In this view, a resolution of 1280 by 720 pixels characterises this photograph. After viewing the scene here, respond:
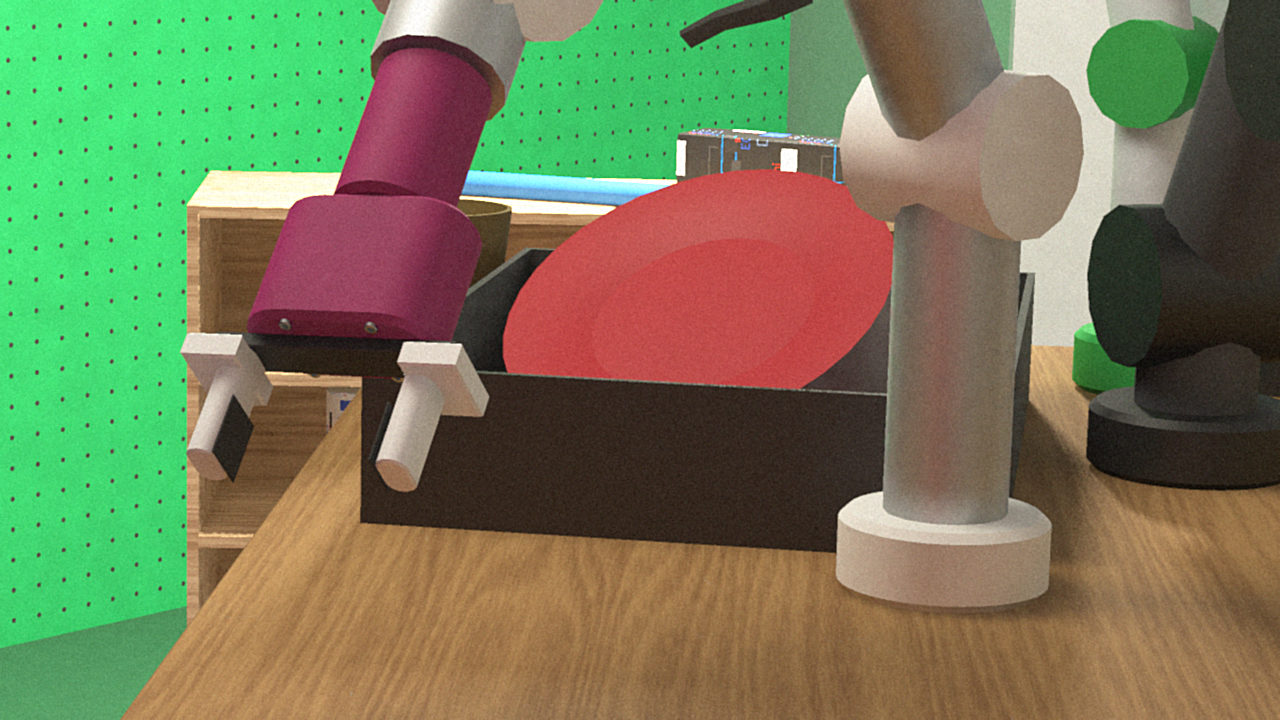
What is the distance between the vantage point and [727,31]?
220.41 inches

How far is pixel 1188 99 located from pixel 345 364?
0.796 m

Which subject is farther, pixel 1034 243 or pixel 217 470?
pixel 1034 243

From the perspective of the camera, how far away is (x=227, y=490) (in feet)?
10.899

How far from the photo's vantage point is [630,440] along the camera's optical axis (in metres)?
1.418

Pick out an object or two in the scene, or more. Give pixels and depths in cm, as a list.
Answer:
- plate (708,285): 161.4 cm

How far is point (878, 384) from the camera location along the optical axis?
160.9 centimetres

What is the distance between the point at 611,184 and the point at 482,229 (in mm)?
1349

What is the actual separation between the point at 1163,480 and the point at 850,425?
0.780 feet

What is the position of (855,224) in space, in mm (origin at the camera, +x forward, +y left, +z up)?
(1603, -112, 71)

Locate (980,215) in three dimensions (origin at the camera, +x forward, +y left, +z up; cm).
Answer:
(128.2, -14.2, 6.0)

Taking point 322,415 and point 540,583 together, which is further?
point 322,415

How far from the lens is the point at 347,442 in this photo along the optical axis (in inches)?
63.89

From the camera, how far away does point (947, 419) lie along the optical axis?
1313 millimetres

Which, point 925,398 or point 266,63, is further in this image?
point 266,63

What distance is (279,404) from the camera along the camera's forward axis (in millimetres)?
3381

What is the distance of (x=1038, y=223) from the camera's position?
1.302m

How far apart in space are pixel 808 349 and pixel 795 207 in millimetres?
121
